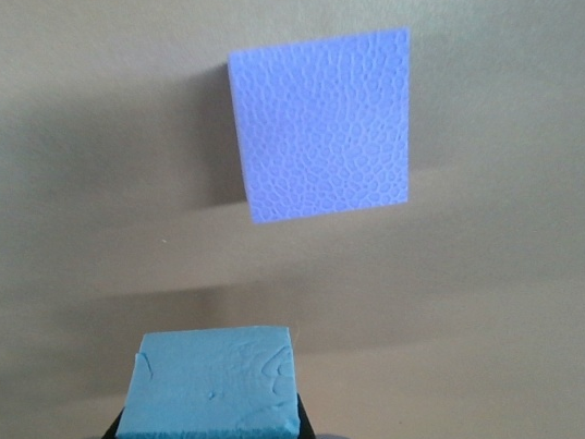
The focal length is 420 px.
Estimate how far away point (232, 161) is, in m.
0.208
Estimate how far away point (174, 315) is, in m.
0.243
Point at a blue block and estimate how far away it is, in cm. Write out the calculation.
Location: (321, 105)
Opposite edges: (317, 41), (340, 211)
Size in pixels = √((340 - 317)² + (211 - 41)²) = 172 px
True size ≈ 5.9 cm
Depth = focal length · true size / size in pixels = 420 · 5.9 / 172 = 14.4 cm
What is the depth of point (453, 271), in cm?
23.9
